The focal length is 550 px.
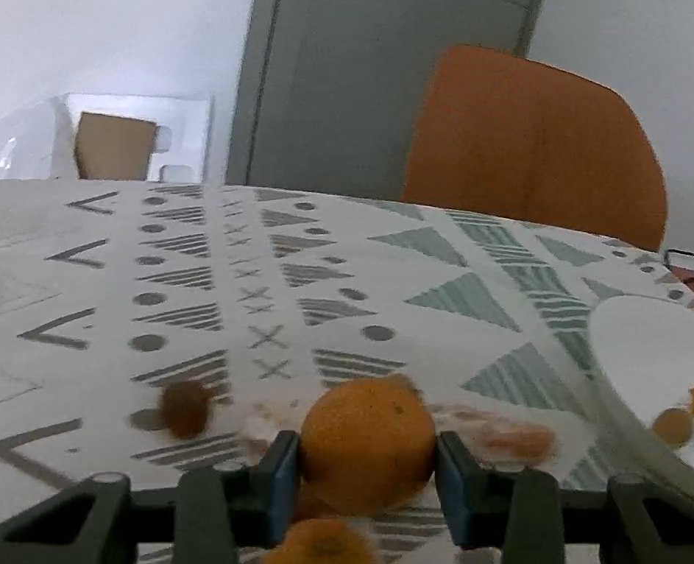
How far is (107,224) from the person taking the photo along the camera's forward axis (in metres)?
0.368

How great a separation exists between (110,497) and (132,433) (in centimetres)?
14.3

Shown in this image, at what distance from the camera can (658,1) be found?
104.8cm

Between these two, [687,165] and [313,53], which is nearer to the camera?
[687,165]

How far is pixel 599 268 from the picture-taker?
0.475 metres

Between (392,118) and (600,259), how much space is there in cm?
126.6

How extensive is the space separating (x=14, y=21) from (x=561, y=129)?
1.478 meters

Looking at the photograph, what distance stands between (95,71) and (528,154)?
1.253 meters

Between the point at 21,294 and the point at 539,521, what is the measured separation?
11.79 inches

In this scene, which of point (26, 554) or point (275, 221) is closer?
point (26, 554)

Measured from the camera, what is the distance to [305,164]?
1.679m

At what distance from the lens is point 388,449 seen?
0.417 ft

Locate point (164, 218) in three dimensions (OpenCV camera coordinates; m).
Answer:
(-0.135, -0.048, 0.390)

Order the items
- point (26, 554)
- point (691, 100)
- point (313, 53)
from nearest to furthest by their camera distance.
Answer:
point (26, 554) < point (691, 100) < point (313, 53)

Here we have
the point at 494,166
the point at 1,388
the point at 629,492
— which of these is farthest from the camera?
the point at 494,166

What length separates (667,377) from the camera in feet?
1.058

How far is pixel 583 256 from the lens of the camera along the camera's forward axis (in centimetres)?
49.3

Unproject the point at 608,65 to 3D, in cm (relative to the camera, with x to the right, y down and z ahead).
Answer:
(68.0, -58.4, 125.0)

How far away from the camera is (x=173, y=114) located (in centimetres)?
149.6

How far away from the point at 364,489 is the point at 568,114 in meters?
0.799

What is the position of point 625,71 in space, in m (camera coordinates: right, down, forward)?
(0.694, -0.543, 1.185)

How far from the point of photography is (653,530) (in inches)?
2.72
